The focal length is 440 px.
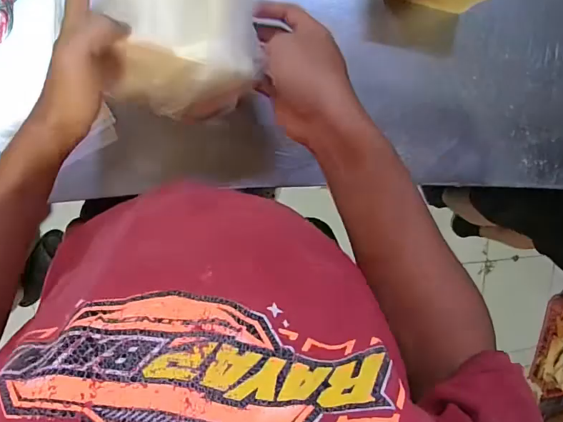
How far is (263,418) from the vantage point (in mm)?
179

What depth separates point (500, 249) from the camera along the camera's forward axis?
1.507 metres

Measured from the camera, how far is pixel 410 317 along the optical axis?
287 millimetres

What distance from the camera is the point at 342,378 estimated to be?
206mm

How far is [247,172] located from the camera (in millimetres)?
502

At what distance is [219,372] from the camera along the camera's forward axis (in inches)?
7.50

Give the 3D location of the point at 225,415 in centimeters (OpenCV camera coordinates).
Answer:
(-2.1, 8.8, 17.6)

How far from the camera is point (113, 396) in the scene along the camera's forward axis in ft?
0.530

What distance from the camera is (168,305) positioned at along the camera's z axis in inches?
8.49

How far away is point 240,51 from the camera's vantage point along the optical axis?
332 millimetres
